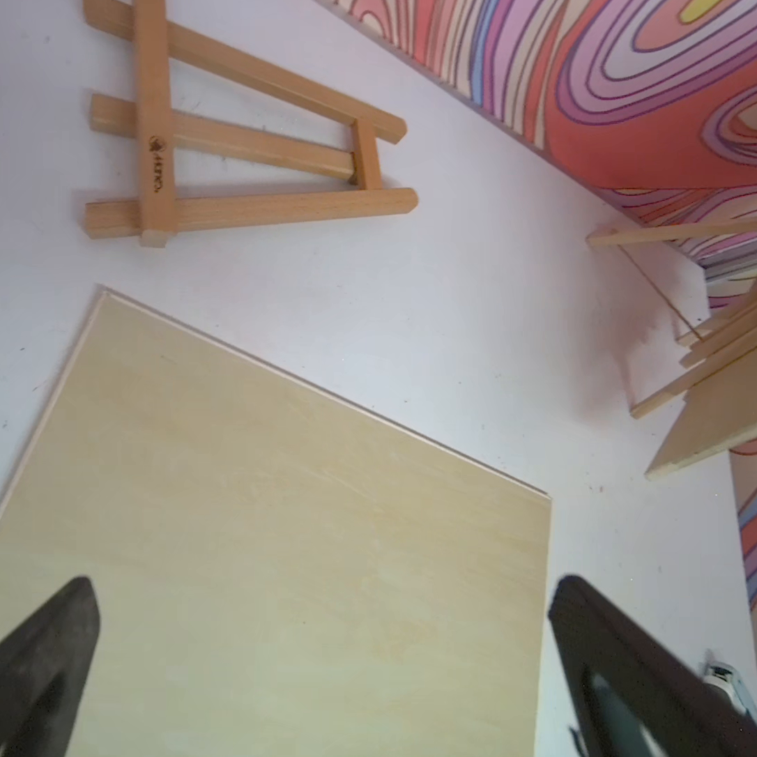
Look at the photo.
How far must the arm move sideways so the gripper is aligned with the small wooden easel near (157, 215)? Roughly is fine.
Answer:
left: 11 cm
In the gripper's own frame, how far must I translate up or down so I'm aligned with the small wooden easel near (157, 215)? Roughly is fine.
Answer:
up: 2 cm
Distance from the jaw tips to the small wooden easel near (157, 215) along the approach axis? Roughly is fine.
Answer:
23 cm
